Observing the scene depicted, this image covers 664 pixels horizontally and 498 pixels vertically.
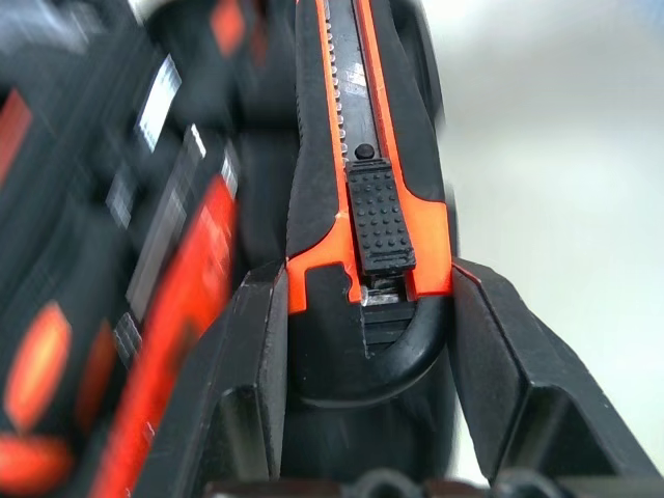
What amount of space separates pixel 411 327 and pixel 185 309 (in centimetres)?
7.2

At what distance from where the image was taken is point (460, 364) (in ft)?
0.27

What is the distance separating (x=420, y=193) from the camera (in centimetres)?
9.3

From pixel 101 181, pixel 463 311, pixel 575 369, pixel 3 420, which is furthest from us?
pixel 101 181

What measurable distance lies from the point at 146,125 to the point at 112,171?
0.03 meters

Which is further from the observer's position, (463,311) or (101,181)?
(101,181)

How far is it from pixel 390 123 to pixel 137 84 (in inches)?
5.01

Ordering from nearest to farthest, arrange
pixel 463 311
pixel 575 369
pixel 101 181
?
1. pixel 575 369
2. pixel 463 311
3. pixel 101 181

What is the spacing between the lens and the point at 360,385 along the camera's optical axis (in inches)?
3.16

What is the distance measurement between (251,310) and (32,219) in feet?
0.36

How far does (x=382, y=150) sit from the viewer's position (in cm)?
9.8

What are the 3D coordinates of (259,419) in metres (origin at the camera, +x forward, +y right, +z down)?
(0.060, -0.011, 0.025)

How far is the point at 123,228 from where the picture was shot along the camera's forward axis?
0.451 ft

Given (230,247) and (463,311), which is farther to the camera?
(230,247)

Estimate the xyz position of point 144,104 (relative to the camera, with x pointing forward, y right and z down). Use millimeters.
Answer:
(167, -78, -60)

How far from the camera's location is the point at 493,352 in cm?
6.7

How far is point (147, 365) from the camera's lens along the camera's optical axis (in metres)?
0.11

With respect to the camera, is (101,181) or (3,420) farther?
(101,181)

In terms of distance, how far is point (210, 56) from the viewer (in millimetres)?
183

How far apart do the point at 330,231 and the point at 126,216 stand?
0.286 feet

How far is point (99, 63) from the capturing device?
0.583ft

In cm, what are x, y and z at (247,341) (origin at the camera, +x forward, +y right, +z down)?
(6.5, -1.4, 1.5)

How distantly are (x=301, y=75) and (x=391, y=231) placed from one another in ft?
0.18
